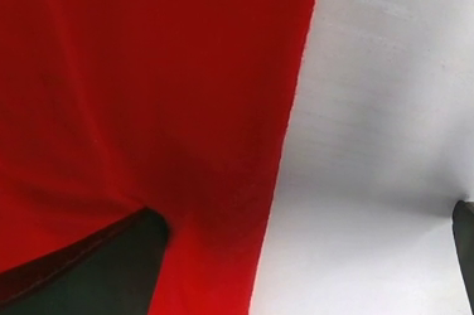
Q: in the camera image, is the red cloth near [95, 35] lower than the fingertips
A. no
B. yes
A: A.
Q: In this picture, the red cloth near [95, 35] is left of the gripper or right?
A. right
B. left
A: B.
